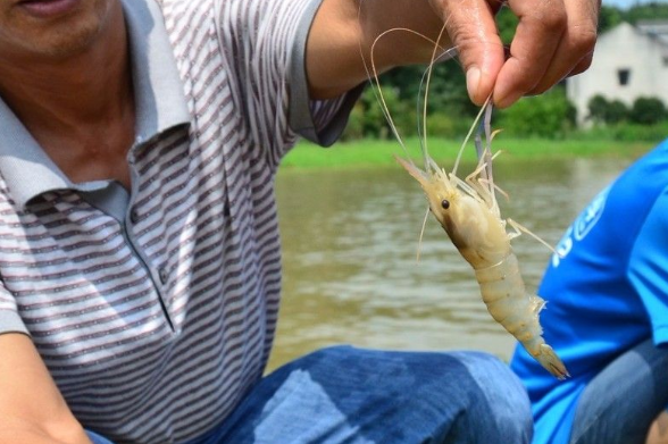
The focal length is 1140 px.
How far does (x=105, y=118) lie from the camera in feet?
7.69

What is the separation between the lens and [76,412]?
227cm

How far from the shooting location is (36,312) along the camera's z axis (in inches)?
83.6

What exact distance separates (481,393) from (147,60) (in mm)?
989

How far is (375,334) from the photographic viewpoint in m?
6.27

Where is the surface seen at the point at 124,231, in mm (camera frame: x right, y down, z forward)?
(-398, 17, 2212)

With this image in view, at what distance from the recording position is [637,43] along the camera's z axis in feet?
173

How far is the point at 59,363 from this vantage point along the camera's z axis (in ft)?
7.10

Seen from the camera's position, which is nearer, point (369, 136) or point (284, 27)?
point (284, 27)

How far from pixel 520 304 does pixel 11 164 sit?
3.18 ft

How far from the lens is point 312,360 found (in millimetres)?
2632

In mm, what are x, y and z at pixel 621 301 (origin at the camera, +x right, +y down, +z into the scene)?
(756, 209, 2957)

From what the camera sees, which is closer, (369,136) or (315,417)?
(315,417)

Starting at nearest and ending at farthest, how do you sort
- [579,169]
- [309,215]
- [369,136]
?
[309,215], [579,169], [369,136]

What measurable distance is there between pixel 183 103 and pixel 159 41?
0.18 metres

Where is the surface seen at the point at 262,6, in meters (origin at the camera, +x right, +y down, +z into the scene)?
(-0.15, -0.45, 2.39)

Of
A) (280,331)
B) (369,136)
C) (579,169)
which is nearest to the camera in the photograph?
(280,331)

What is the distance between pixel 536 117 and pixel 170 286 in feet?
140

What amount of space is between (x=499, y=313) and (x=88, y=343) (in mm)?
768

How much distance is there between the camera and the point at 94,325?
85.3 inches

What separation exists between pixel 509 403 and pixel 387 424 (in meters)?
0.30

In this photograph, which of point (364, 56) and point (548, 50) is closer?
point (548, 50)

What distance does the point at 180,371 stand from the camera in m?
2.33
